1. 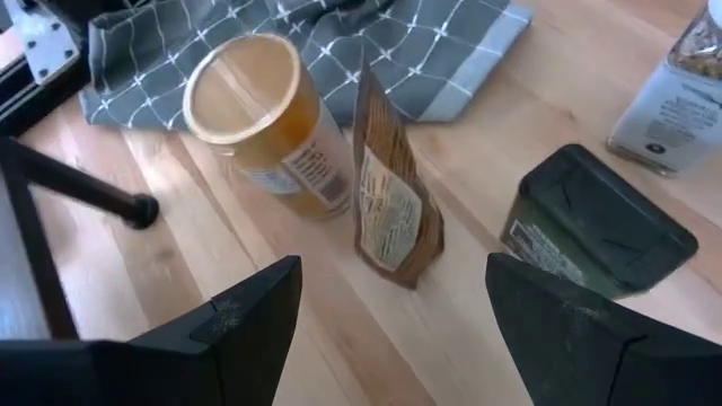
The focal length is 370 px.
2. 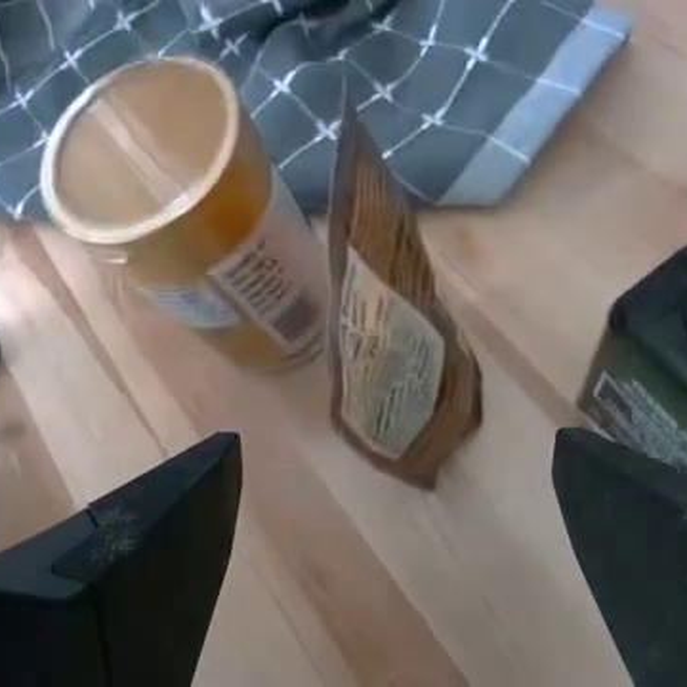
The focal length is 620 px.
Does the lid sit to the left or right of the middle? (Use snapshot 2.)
left
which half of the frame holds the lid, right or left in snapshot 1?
left
